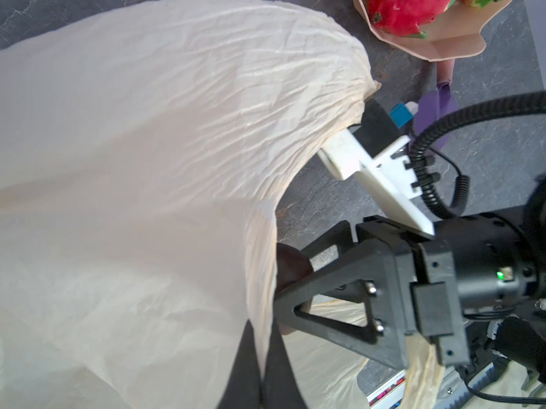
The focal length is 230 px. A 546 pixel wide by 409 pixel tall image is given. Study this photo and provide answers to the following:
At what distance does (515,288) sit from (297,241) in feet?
0.674

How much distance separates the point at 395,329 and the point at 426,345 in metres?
0.032

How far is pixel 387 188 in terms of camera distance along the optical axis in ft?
0.466

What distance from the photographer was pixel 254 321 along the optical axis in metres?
0.087

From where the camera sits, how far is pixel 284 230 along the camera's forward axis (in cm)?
31.2

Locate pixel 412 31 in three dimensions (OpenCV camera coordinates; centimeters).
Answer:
(16.8, -19.8, 29.1)

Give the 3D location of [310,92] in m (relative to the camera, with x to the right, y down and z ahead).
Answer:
(0.020, -0.056, 0.124)

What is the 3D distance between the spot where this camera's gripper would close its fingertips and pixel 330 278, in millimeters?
55

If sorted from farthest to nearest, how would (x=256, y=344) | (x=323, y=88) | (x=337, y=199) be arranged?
(x=337, y=199) > (x=323, y=88) > (x=256, y=344)

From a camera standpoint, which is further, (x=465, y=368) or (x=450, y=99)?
(x=465, y=368)

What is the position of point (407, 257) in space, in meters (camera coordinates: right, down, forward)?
(0.071, 0.026, 0.130)

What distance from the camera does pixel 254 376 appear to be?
6.5 centimetres

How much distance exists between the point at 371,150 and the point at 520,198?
48.4 centimetres

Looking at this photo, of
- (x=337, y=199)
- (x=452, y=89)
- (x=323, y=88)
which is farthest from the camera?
(x=452, y=89)

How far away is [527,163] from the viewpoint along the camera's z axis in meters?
0.439

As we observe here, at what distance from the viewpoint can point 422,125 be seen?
0.347 meters

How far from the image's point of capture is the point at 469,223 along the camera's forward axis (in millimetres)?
152

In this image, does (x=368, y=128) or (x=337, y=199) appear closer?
(x=368, y=128)

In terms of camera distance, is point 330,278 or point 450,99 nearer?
point 330,278

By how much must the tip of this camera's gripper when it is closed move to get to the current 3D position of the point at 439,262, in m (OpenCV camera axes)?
(0.096, -0.021, 0.036)

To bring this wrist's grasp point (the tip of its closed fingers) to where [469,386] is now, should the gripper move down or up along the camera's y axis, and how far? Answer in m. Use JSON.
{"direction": "down", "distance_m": 0.234}

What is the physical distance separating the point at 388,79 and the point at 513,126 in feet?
0.845

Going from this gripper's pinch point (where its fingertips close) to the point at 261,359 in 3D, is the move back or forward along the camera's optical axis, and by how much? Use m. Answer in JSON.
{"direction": "back", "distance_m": 0.023}

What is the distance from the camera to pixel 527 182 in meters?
0.441

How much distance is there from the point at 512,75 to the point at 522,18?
3.59 inches

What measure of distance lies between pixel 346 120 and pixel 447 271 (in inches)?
3.68

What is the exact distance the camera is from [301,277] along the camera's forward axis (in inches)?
5.73
